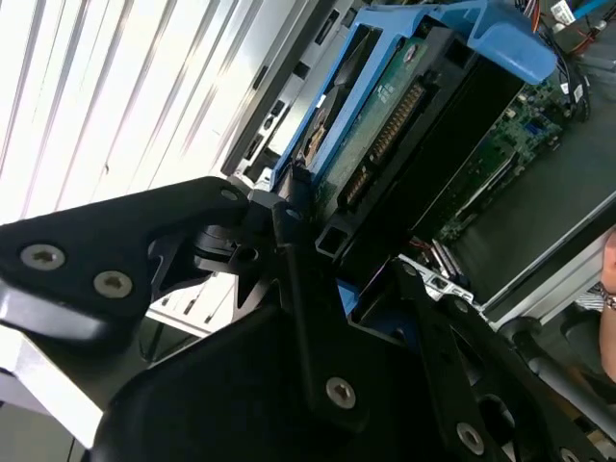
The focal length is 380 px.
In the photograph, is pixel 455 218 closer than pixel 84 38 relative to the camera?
No

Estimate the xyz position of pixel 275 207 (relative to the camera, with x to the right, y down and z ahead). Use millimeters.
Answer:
(-10, -7, 121)

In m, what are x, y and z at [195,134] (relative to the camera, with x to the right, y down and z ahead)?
(-0.144, -0.124, 0.499)

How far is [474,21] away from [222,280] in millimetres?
575

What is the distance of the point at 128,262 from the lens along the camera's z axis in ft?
0.24

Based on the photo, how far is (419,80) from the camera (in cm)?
10.3

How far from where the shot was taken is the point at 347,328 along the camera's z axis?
3.21 inches

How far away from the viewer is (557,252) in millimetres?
403

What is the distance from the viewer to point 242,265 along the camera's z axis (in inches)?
4.35

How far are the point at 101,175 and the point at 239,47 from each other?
259 millimetres

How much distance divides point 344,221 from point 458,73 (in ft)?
0.17

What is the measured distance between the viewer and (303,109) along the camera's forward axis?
0.33m

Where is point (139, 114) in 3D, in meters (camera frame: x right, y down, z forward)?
(-0.213, -0.147, 0.483)

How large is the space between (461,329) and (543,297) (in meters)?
0.68

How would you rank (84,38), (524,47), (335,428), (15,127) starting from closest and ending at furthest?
(335,428) → (524,47) → (84,38) → (15,127)

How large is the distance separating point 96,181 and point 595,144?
0.63 meters

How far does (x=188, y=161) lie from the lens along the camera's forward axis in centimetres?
51.8

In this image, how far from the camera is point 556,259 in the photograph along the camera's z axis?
406 mm

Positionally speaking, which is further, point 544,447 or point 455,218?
point 455,218

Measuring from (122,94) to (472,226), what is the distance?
19.91 inches

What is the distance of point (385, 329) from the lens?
4.33 inches

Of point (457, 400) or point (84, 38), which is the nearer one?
point (457, 400)

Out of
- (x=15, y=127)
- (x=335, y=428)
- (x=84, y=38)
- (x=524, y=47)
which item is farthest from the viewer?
(x=15, y=127)
